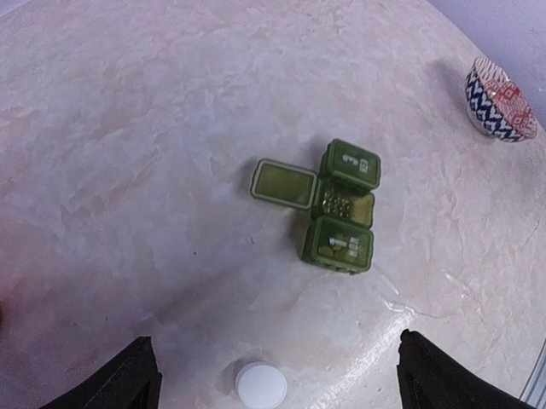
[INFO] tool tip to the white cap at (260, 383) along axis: 2.7 cm
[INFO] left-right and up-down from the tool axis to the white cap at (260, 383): Left: 0.9 cm and down: 6.9 cm
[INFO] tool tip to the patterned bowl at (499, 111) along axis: 19.6 cm
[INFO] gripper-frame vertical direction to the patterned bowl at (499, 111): Up
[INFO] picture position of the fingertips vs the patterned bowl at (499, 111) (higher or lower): Lower
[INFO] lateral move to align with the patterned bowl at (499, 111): Right: 23.4 cm
